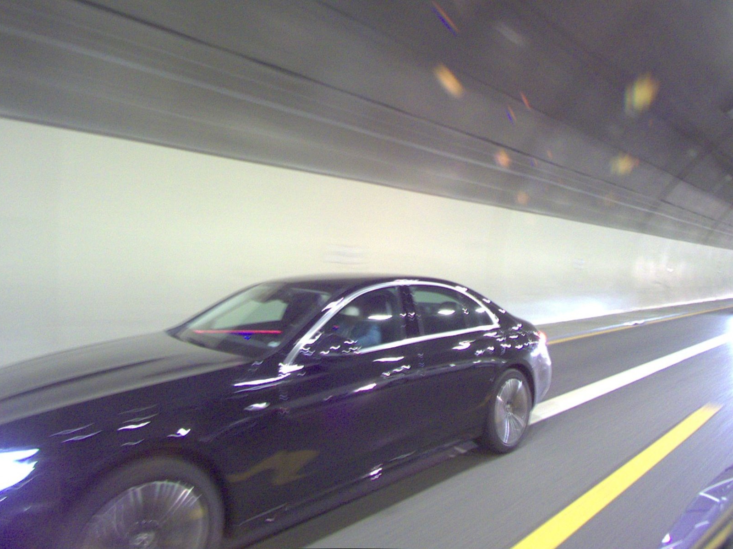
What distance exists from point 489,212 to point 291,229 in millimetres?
5653

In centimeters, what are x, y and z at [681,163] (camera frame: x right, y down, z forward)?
(1112, -379, 1650)

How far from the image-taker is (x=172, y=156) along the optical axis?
6.03 meters

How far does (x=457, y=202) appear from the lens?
33.6 ft

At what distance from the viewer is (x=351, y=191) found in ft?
27.0

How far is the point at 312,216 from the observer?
7.78m

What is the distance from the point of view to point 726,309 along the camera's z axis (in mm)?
19610

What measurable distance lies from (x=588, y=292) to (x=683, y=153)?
18.9 feet

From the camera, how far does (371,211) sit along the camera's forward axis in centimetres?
867

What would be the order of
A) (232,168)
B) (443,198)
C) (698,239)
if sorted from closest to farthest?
(232,168), (443,198), (698,239)

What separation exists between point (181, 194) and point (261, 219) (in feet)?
4.35

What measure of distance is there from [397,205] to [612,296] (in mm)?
11186

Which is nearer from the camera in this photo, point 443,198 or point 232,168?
point 232,168

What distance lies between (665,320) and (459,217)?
8930 millimetres

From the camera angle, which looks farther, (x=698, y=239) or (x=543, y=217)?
(x=698, y=239)

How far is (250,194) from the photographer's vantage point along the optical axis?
22.8 feet

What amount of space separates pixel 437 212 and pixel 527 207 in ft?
11.7

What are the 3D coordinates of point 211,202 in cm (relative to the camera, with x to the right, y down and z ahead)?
(-227, -101, 656)

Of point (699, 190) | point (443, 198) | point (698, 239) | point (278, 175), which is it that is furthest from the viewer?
point (698, 239)

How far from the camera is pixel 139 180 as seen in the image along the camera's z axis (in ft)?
19.2

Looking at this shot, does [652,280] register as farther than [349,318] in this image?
Yes

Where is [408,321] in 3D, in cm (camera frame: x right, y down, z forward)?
(45, 48, 487)

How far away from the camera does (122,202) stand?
578 centimetres
